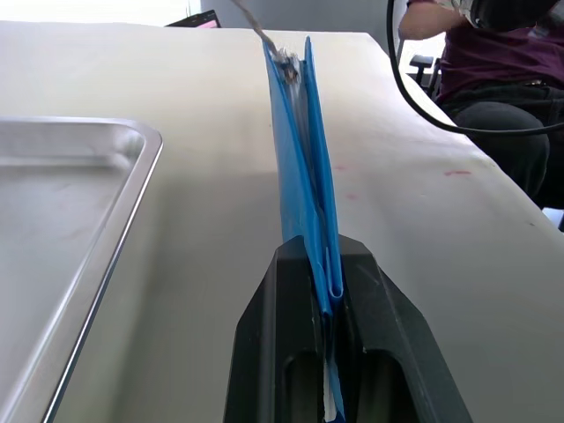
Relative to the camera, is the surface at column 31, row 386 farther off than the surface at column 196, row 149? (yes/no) no
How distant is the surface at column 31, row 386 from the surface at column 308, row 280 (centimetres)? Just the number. 10
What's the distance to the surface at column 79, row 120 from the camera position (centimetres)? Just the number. 24
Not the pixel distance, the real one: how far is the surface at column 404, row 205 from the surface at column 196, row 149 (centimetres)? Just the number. 16
